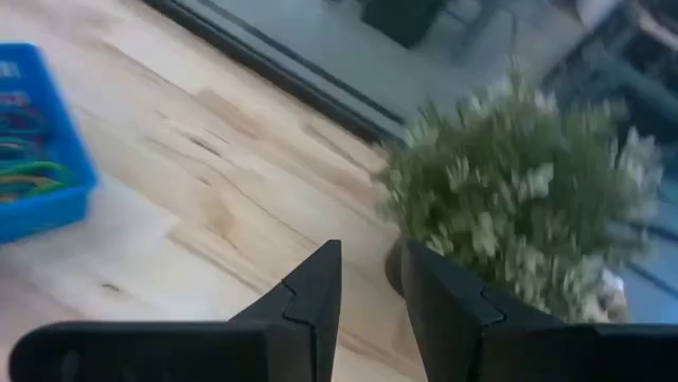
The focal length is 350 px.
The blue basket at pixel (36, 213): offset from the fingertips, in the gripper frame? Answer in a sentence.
You'd move 8.6 in to the left, 1.6 in down and 4.6 in forward.
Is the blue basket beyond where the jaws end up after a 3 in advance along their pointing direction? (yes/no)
Yes.
